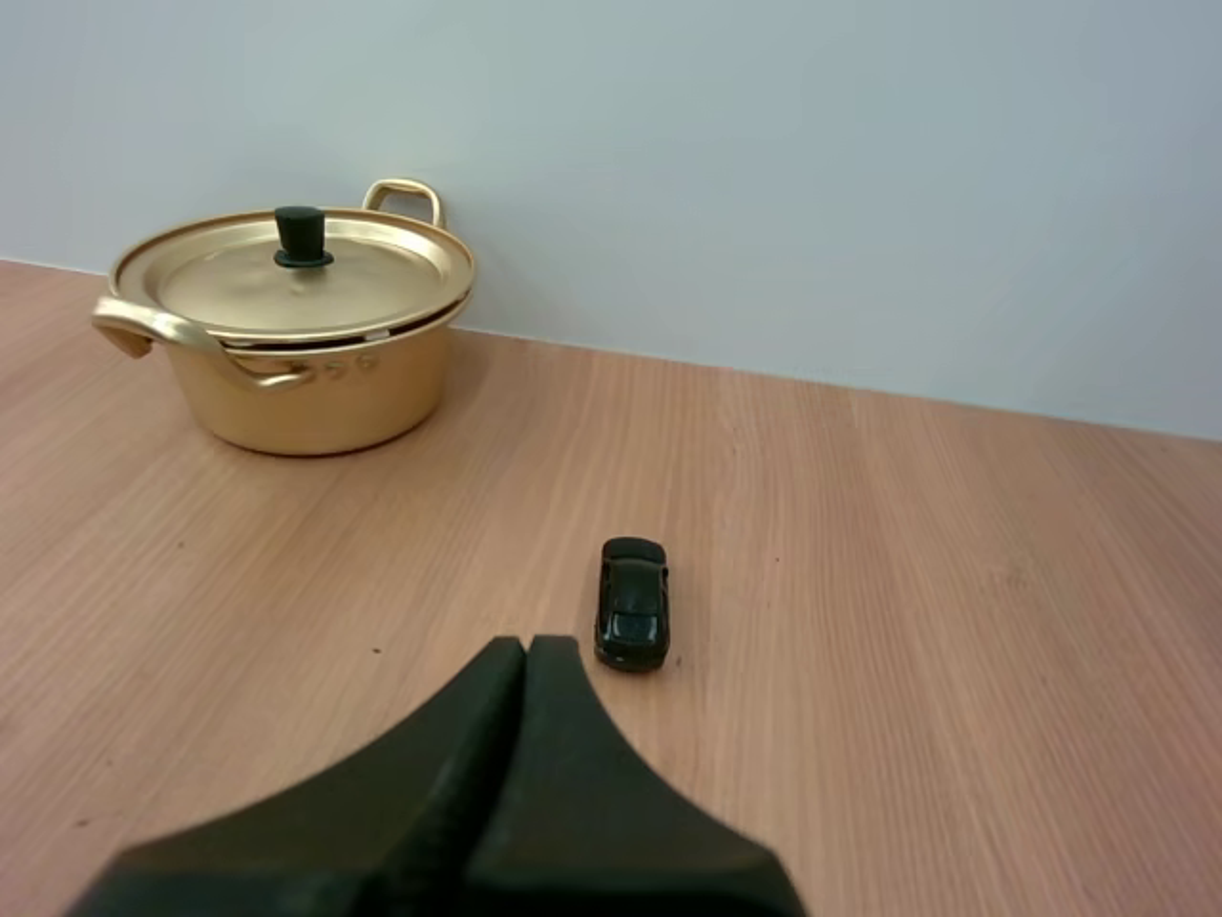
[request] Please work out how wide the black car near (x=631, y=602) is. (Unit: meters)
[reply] 0.026m.
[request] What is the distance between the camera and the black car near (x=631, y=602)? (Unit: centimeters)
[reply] 27.3cm.
